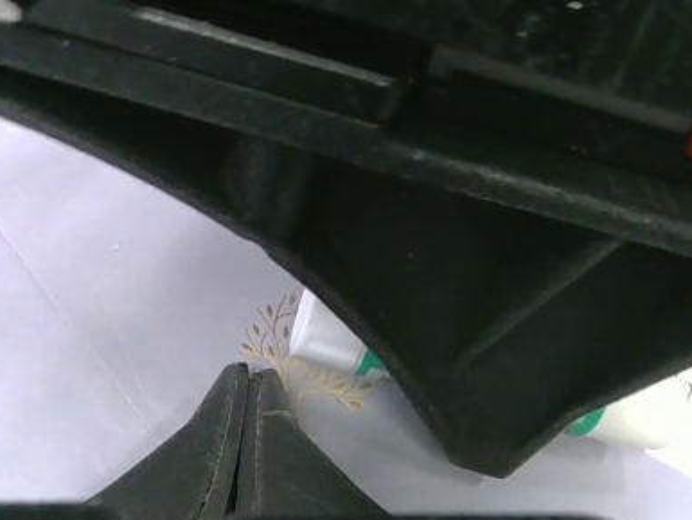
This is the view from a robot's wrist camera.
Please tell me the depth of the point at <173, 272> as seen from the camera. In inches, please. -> Approximately 6.4 in.
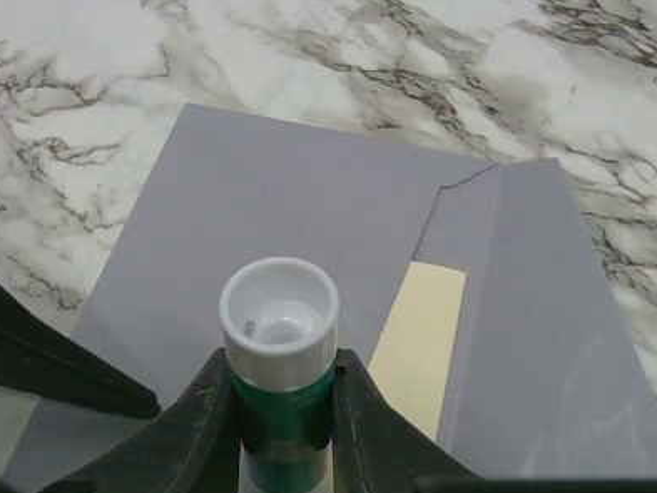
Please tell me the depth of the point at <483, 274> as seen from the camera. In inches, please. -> Approximately 7.6 in.
